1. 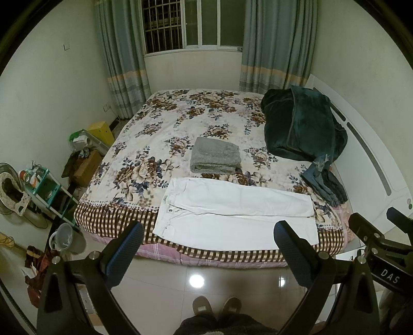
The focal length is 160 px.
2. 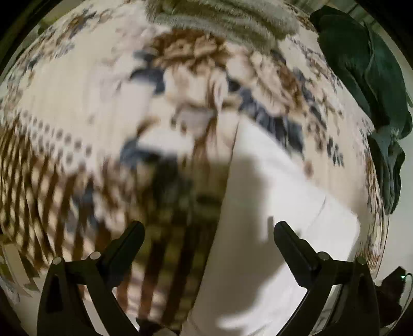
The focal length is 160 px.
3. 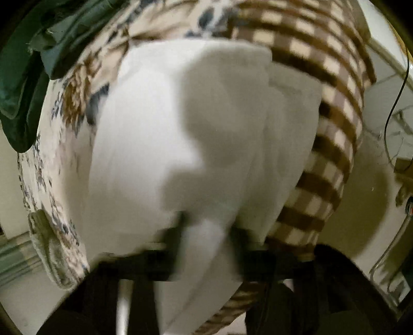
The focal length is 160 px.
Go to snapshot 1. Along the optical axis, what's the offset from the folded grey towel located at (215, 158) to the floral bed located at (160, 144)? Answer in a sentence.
The offset in depth of the floral bed located at (160, 144) relative to the folded grey towel located at (215, 158) is 8 inches.
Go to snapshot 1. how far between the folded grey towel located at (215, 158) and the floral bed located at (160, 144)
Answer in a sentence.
The distance from the folded grey towel located at (215, 158) to the floral bed located at (160, 144) is 18 inches.
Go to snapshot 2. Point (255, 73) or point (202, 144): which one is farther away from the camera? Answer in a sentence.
For point (255, 73) versus point (202, 144), the deeper object is point (255, 73).
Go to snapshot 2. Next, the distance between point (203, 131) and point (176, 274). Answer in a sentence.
Point (176, 274) lies at a distance from point (203, 131) of about 7 inches.
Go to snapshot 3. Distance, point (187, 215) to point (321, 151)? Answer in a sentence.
distance from point (187, 215) to point (321, 151) is roughly 4 inches
